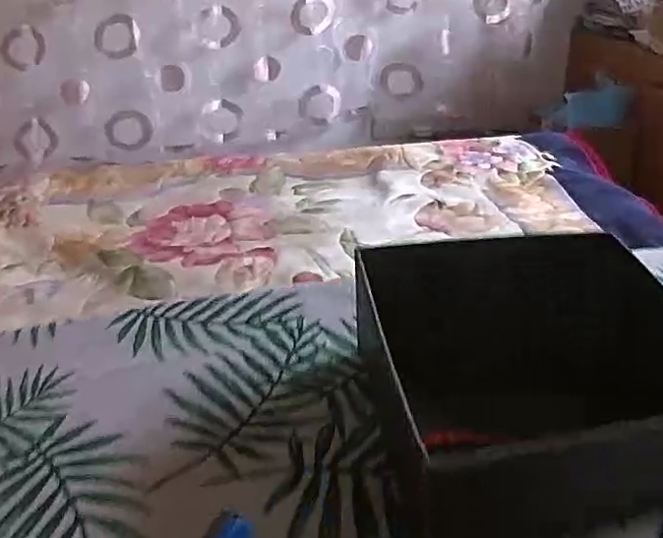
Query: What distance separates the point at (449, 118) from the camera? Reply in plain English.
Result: Measured from the camera, the point at (449, 118) is 210.5 centimeters away.
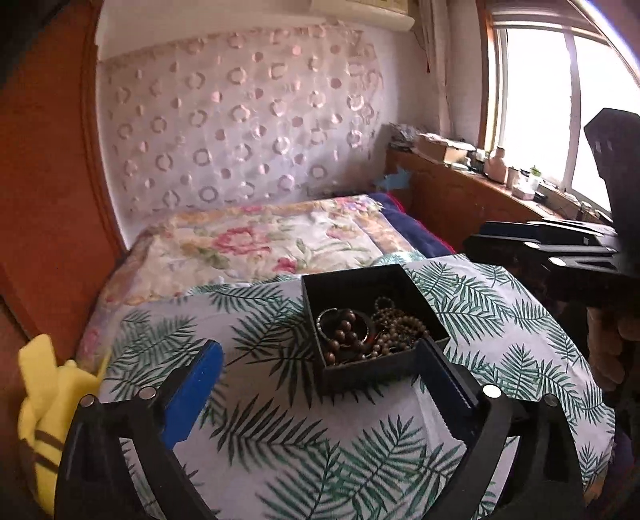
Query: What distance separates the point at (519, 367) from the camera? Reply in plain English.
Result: Measured from the camera, the point at (519, 367) is 22.1 centimeters away.
